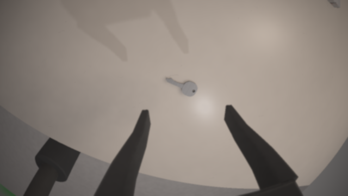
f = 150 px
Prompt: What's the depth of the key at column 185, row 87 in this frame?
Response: Approx. 7.7 in

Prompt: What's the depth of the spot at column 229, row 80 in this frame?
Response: Approx. 7.9 in

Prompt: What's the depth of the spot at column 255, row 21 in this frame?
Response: Approx. 6.6 in

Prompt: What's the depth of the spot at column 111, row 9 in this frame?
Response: Approx. 5.9 in

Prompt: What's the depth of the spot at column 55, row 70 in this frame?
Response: Approx. 6.8 in

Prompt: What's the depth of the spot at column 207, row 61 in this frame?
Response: Approx. 7.4 in

